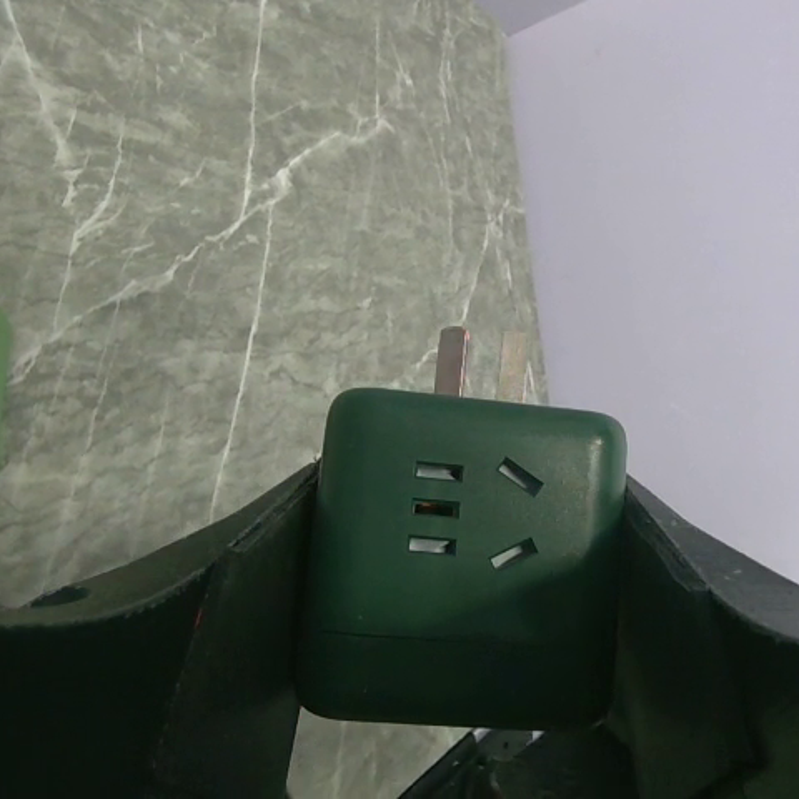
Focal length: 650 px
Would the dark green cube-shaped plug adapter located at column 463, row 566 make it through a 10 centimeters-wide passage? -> yep
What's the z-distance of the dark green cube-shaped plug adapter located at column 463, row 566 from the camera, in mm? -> approximately 110 millimeters
